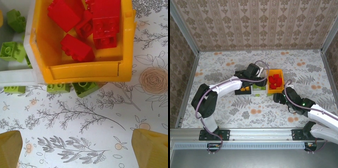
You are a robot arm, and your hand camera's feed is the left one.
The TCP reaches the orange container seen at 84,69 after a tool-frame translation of 0 in right, 0 in up and 4 in forward.
